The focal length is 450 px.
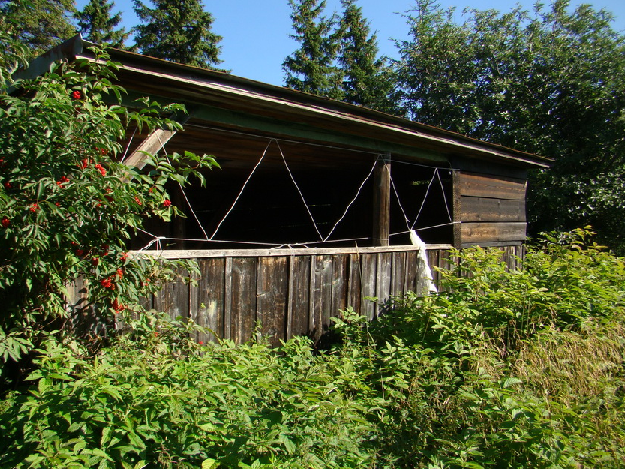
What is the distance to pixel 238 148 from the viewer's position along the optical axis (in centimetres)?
484

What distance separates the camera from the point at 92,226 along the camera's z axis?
7.27 ft

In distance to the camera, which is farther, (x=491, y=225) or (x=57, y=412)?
(x=491, y=225)

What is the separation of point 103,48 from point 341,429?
2.34 m

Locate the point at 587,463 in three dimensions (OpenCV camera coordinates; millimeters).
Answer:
(1237, 1032, 2018)

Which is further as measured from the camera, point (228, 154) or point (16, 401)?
point (228, 154)

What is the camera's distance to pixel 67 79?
7.96ft

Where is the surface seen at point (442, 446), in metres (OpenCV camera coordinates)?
(0.69, 1.13, 2.38)

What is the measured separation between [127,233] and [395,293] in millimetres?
3398

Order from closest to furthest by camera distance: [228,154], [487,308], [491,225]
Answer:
[487,308], [228,154], [491,225]

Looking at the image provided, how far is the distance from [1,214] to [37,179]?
0.85ft

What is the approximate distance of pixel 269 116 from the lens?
391cm

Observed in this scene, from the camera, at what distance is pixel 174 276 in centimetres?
299

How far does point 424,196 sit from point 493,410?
4.73 meters

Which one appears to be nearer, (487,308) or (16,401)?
(16,401)

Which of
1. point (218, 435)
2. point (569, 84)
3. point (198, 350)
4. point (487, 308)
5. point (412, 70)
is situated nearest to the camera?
point (218, 435)

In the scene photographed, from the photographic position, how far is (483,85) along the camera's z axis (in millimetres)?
15814

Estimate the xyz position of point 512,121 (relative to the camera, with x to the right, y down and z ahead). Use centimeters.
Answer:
(658, -373, 1486)

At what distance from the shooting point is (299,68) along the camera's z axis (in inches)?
874

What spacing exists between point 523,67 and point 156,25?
1406cm

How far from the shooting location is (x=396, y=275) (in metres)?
5.05

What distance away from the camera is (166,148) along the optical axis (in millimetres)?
4980

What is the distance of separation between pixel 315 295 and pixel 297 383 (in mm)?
2176
